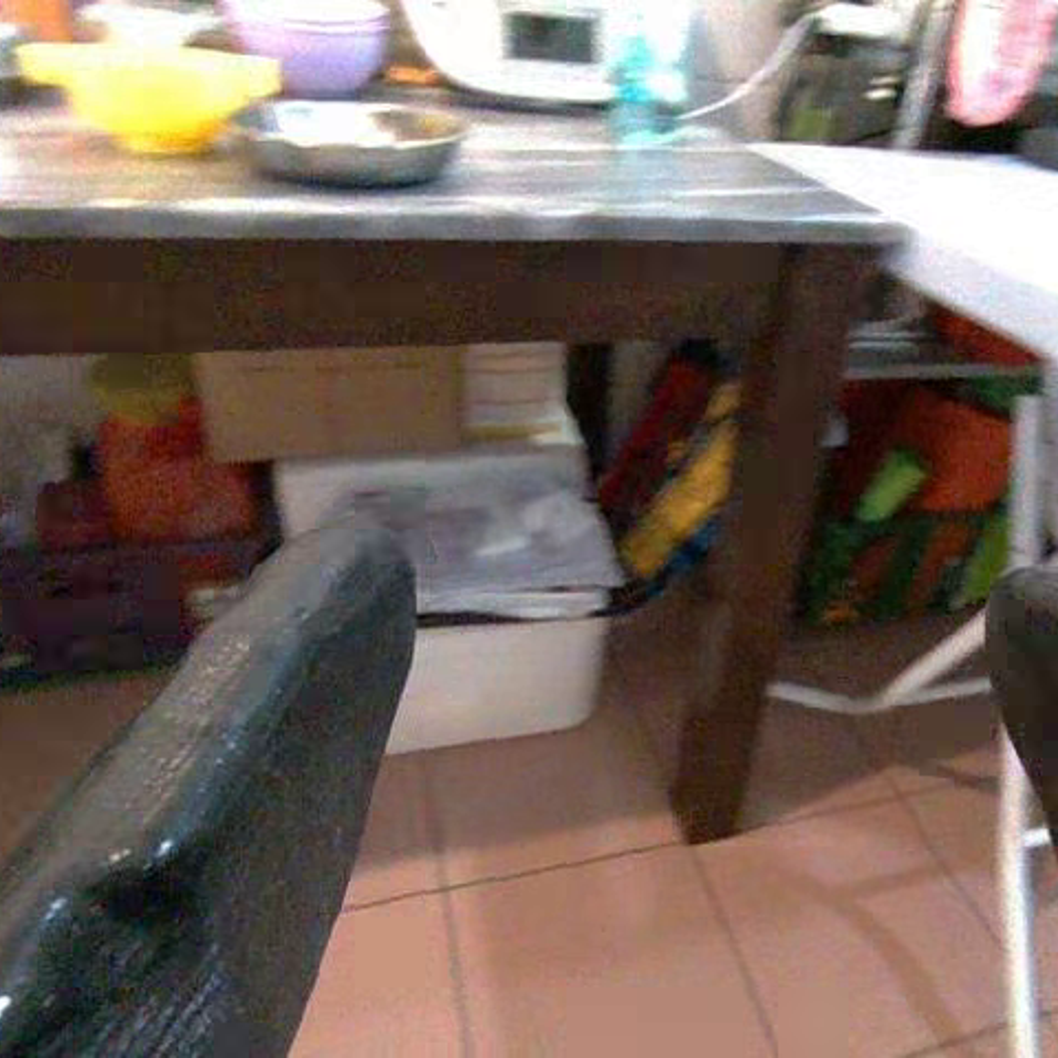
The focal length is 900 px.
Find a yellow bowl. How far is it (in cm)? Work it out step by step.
Pixel: (164, 100)
Endpoints: (144, 153), (149, 47)
Span in pixels = √((149 − 144)² + (153 − 47)²) = 106 px
Physical span ≈ 6.5 cm
Depth = focal length × physical span / span in pixels = 900 × 6.5 / 106 = 55.2 cm
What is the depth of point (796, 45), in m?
1.15
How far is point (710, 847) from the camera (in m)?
1.04
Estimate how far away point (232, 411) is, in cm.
104.3
